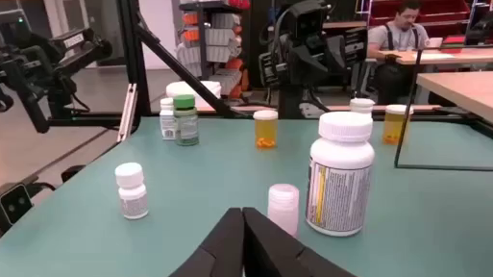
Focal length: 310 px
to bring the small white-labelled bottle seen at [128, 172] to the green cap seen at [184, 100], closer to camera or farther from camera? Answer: farther
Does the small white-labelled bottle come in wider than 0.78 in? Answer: yes
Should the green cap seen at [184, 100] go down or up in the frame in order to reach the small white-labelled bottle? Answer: down
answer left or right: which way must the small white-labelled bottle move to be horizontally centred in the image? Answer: right
